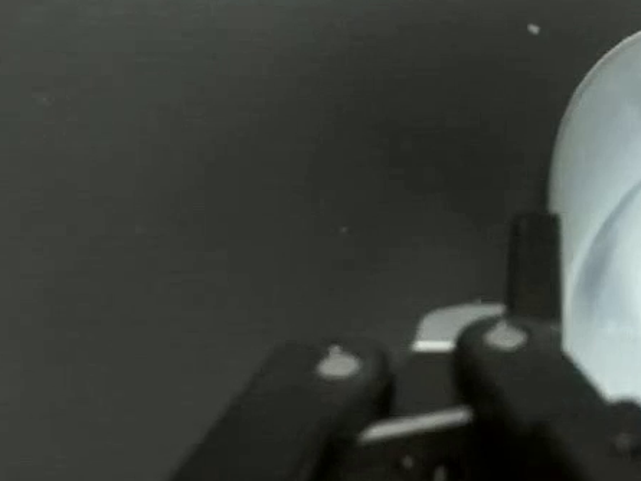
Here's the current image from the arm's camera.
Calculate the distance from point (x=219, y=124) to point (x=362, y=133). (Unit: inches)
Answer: approx. 1.0 inches
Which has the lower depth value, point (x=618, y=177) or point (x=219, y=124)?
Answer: point (x=618, y=177)
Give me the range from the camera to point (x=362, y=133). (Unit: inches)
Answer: approx. 7.4 inches
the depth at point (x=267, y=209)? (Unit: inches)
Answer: approx. 7.7 inches
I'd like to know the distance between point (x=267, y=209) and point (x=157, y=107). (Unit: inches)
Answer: approx. 1.0 inches
